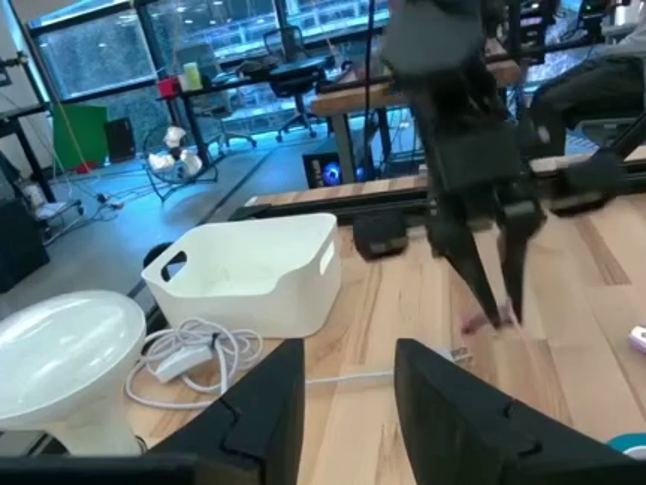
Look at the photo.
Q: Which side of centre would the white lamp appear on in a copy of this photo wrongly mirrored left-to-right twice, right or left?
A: left
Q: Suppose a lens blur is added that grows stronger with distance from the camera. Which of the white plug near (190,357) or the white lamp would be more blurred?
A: the white plug
